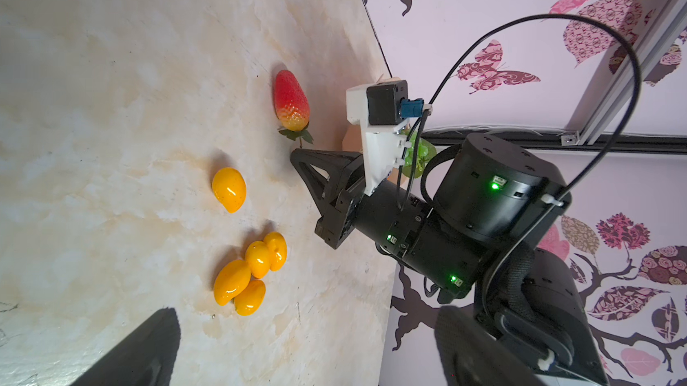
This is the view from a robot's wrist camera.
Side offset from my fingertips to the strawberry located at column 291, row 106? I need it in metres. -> I'd say 0.012 m left.
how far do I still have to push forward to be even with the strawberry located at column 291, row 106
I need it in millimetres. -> Approximately 227 mm.
